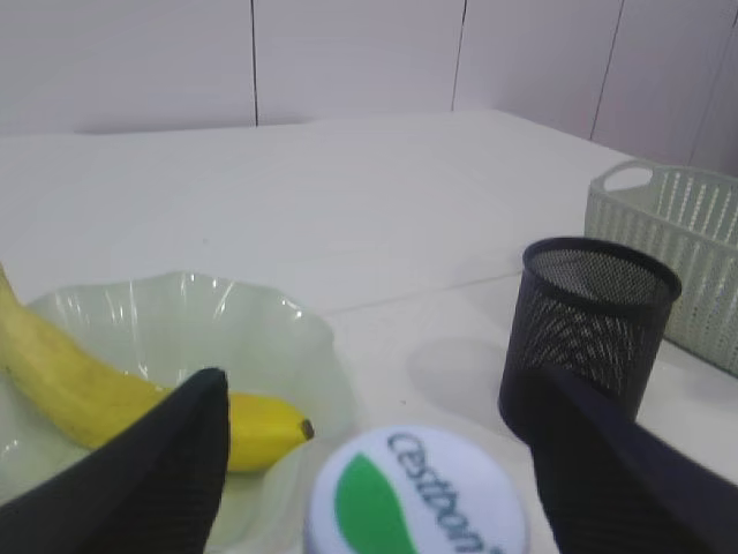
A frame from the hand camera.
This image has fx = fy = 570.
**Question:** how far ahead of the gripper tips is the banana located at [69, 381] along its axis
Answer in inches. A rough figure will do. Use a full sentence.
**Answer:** The approach depth from the fingertips to the banana located at [69, 381] is about 6 inches.

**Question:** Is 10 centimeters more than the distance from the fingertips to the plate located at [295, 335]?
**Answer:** nope

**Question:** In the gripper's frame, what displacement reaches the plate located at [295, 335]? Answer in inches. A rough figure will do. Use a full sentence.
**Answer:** The fingertips will meet the plate located at [295, 335] after a gripper-frame move of 2 inches left, 4 inches down and 8 inches forward.

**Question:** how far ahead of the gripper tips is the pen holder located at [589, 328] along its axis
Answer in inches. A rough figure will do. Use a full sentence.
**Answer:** The forward distance from the fingertips along the gripper's axis to the pen holder located at [589, 328] is 6 inches.

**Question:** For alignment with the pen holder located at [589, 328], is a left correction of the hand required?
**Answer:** nope

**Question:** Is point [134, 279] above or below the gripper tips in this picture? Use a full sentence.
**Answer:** Point [134, 279] appears above the gripper tips in the picture.

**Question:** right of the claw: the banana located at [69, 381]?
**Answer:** nope

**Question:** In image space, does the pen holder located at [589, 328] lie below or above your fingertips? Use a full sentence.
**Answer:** In the image, the pen holder located at [589, 328] is above the fingertips.

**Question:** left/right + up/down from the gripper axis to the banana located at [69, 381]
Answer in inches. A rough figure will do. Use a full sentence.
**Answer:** Aligning the claw with the banana located at [69, 381] in the gripper's frame takes 6 inches left and 4 inches down.

